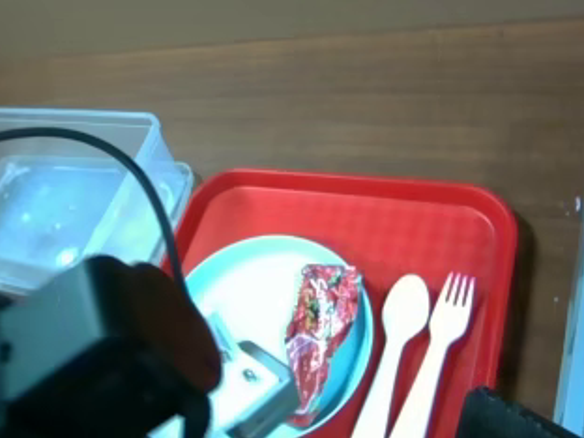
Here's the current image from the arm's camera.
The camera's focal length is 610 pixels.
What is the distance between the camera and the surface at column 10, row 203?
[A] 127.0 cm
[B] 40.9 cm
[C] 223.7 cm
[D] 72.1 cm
D
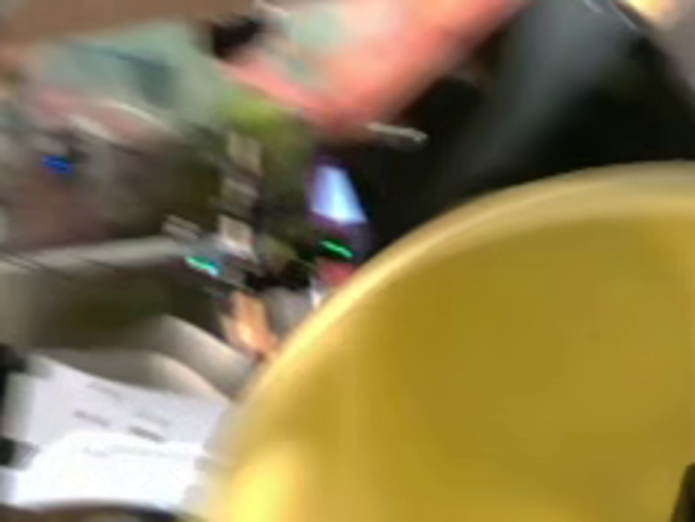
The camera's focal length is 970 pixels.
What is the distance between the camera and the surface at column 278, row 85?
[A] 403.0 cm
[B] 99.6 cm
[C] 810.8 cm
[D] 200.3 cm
D
